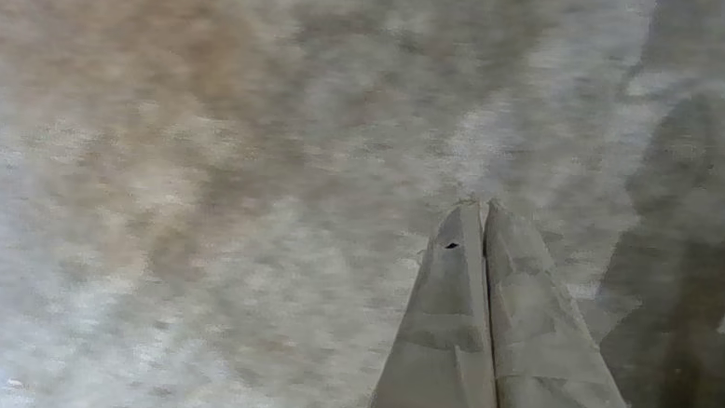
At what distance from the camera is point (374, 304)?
0.500 m

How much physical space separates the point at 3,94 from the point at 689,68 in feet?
1.751

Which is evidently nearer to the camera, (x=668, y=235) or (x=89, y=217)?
(x=668, y=235)

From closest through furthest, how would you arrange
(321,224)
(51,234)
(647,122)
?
(647,122)
(321,224)
(51,234)

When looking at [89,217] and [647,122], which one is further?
[89,217]

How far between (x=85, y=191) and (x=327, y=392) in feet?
0.864

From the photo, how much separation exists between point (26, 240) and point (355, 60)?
32.1 centimetres

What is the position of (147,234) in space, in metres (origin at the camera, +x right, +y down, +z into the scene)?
(-0.177, 0.027, 0.521)

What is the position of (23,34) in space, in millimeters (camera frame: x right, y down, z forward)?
(-261, -130, 506)

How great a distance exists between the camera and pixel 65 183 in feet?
1.719

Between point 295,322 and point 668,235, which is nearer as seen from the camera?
point 668,235

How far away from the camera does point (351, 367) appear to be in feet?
1.688

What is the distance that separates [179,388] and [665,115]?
1.535ft

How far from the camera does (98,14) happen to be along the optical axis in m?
0.493

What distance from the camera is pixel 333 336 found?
0.513m

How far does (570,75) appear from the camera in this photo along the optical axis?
1.461 feet

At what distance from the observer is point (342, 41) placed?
1.534ft

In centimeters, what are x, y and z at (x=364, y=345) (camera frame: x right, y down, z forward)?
(0.3, 12.1, 50.8)

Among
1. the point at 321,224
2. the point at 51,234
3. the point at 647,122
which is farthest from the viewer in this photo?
the point at 51,234

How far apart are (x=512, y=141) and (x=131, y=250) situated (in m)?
0.328

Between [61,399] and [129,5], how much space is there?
35.2 centimetres

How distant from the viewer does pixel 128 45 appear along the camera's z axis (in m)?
0.494

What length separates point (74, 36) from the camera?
1.640ft
